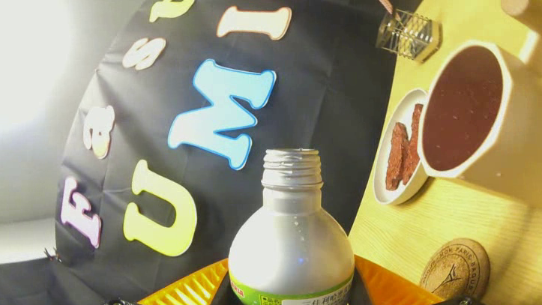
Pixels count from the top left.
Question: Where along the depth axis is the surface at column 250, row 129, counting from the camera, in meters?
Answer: approximately 0.692 meters

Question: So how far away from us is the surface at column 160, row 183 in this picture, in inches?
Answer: approximately 28.8 inches

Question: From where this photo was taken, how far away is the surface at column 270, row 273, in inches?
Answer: approximately 3.6 inches

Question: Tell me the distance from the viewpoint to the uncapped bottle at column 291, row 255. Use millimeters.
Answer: approximately 93 millimeters

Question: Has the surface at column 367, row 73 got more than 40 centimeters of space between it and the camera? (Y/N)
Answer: Y

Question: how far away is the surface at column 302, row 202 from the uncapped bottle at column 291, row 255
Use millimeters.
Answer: approximately 27 millimeters

